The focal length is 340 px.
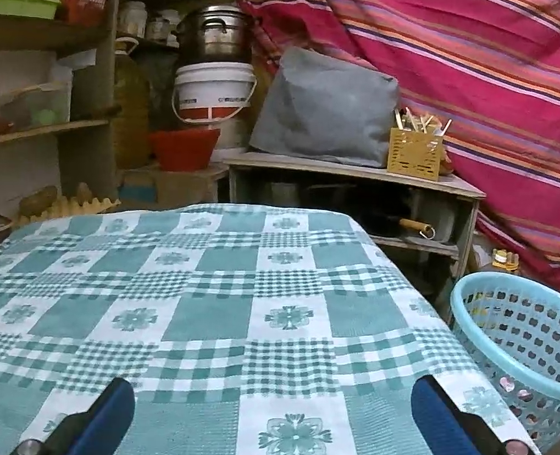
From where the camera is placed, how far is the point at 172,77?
1266mm

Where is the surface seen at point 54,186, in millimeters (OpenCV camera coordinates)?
(-785, -176, 997)

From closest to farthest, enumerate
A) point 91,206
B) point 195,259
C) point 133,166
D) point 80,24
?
point 195,259 < point 80,24 < point 91,206 < point 133,166

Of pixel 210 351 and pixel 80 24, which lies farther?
pixel 80 24

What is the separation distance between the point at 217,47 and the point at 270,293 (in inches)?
40.47

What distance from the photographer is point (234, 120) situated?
1.192 metres

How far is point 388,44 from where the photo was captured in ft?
3.622

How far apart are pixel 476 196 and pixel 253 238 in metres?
0.666

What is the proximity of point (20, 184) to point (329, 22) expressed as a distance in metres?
1.245

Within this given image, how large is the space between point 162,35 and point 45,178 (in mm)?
748

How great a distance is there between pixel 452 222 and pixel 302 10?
977 mm

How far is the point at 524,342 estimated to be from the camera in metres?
0.396

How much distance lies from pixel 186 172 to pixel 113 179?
0.240 meters

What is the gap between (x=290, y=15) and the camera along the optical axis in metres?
1.169

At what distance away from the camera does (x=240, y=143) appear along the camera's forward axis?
124.4 cm

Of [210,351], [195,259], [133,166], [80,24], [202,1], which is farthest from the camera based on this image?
[202,1]

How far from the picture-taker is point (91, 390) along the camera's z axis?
216mm

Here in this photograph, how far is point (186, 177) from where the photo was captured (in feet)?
3.078

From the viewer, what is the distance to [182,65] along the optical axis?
3.702 ft

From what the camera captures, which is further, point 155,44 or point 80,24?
point 155,44

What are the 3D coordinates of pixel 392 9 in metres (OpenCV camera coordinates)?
(0.428, -0.857, 1.056)

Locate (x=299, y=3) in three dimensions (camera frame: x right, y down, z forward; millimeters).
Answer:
(85, -924, 1158)
